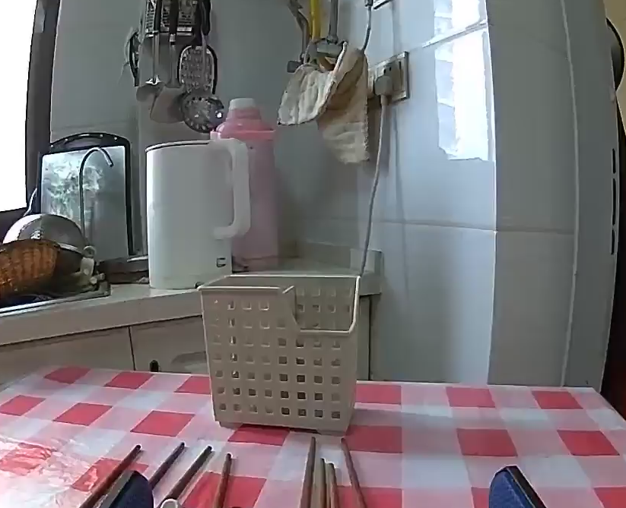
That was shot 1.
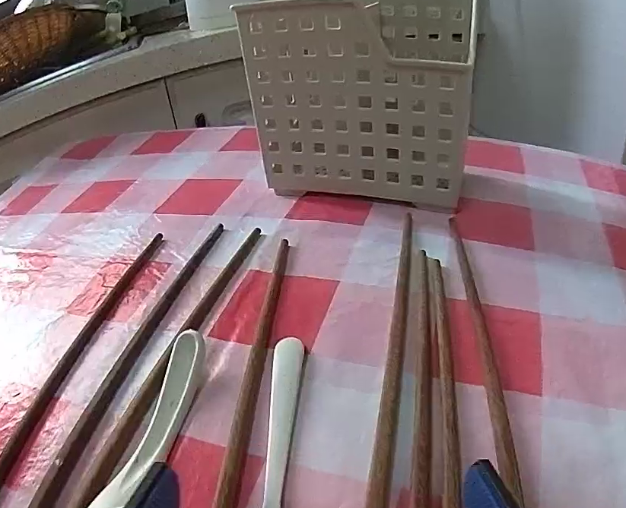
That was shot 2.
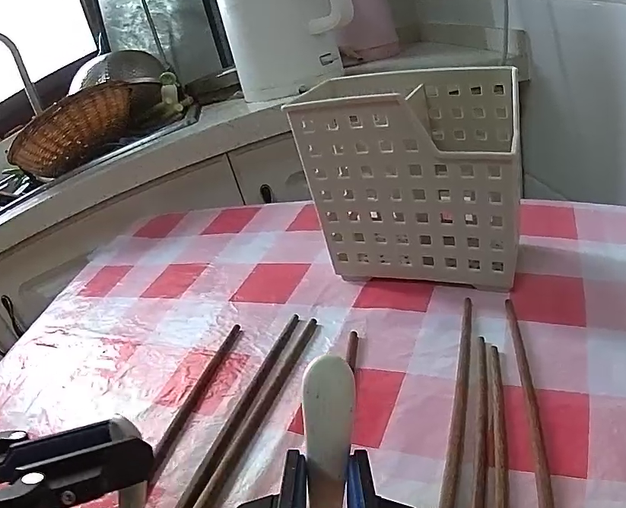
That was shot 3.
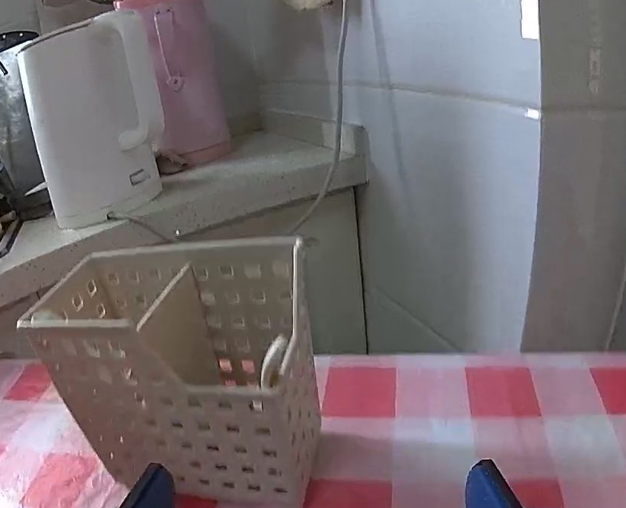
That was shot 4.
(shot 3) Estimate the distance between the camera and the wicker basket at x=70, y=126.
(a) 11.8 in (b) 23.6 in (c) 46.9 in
b
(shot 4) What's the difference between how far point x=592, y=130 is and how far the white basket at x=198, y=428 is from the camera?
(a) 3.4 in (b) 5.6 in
b
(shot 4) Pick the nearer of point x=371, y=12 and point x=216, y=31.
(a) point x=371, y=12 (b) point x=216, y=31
a
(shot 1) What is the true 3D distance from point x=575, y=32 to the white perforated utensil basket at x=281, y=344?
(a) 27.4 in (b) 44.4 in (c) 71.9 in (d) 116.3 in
a
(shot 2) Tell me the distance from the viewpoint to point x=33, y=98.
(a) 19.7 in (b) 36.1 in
a
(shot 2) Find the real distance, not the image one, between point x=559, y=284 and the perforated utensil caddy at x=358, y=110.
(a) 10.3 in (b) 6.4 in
b
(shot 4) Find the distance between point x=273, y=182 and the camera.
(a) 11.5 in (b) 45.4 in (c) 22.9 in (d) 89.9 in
c
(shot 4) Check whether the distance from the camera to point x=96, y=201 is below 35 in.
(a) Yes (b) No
a
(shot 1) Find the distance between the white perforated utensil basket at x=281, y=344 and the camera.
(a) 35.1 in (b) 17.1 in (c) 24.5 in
b
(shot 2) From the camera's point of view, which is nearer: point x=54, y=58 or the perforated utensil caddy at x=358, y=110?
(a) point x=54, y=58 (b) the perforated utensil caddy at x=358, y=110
b
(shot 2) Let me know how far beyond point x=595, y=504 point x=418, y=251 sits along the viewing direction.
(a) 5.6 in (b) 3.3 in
a
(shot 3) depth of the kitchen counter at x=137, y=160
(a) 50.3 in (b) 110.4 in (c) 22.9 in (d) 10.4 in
c
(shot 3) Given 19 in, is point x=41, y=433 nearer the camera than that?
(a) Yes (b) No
a
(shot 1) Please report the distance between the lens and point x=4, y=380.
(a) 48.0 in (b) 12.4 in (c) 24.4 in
c
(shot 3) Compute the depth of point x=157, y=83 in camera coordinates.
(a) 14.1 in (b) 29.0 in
b
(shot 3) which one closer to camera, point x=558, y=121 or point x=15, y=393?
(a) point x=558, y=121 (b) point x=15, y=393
b
